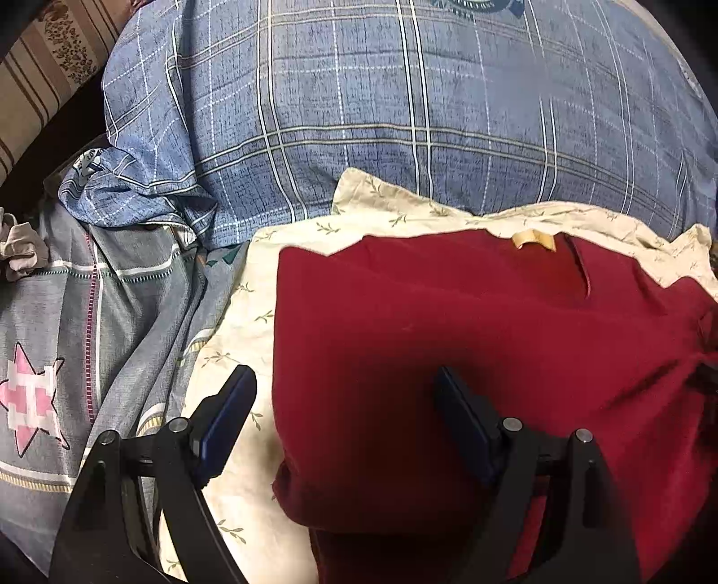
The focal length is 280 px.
Input: How far does the surface at (152, 241) lie from the point of view of this shot?
Options: 16.2 cm | 24.5 cm | 55.9 cm | 37.0 cm
Output: 24.5 cm
Input: For this image, determine the depth of the surface at (369, 428).
Options: 19.6 cm | 37.2 cm | 10.4 cm
Output: 10.4 cm
Input: If I'm looking through this camera, how far away is the surface at (203, 314)?
Options: 20.8 cm | 42.7 cm
Output: 20.8 cm
